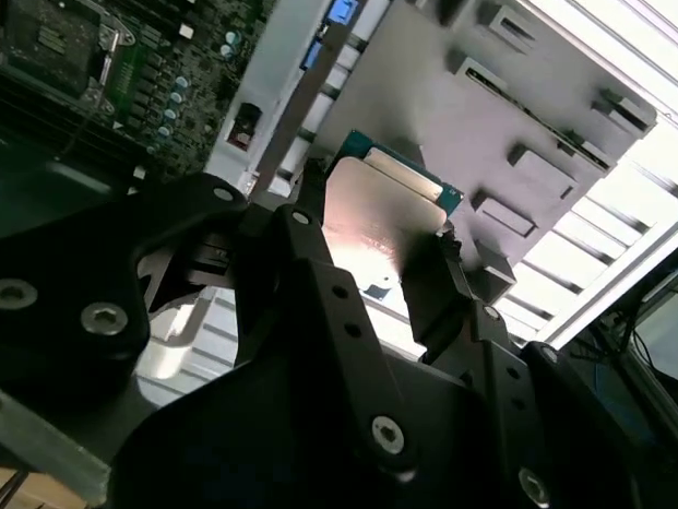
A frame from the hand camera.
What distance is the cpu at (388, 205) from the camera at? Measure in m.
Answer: 0.144 m.
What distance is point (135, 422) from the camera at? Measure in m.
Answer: 0.062 m.
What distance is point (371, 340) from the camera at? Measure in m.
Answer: 0.078 m.
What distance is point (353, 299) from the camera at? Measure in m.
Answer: 0.086 m.
